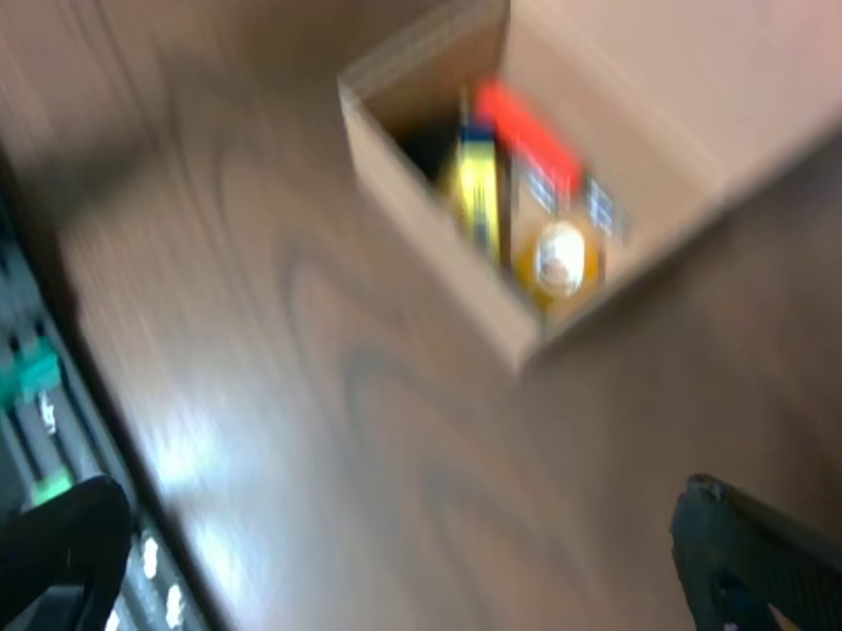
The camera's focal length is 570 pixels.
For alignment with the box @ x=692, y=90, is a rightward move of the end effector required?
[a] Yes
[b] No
[a]
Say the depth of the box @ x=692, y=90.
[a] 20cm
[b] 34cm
[b]
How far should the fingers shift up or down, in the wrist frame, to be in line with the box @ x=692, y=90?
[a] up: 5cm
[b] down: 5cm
[a]
